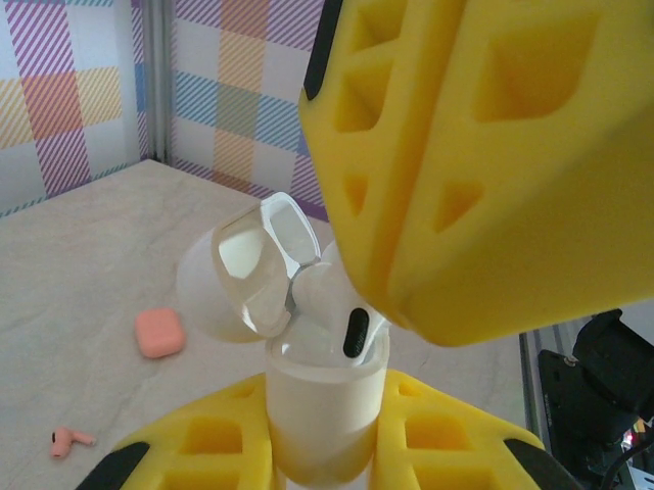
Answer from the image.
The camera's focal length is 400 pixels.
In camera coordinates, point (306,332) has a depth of 0.066 m.
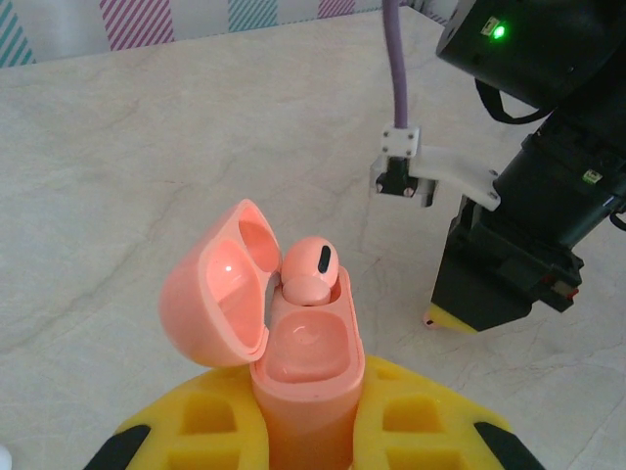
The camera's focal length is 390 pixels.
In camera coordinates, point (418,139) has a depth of 0.215 m.
